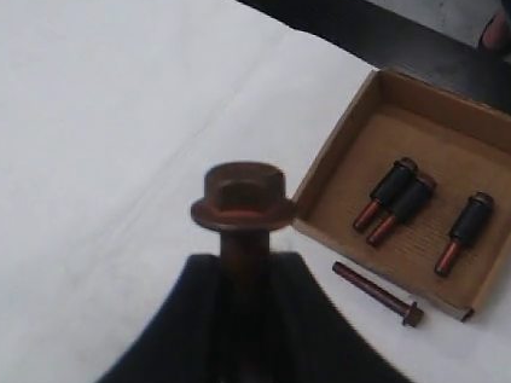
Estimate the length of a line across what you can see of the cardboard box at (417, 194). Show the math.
Physical span ≈ 16.1 cm
Opposite edges: (376, 272), (467, 100)
Apparent span = √((467 - 376)² + (272 - 100)²) = 195 px
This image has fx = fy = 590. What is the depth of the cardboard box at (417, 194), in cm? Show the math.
Distance from the camera = focal length · physical span / apparent span = 590 · 16.1 / 195 = 48.7 cm
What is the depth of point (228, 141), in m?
0.549
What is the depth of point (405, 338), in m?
0.446
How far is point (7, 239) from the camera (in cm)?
54.1
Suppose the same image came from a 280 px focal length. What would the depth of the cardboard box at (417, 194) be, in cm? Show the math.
Distance from the camera = focal length · physical span / apparent span = 280 · 16.1 / 195 = 23.1 cm
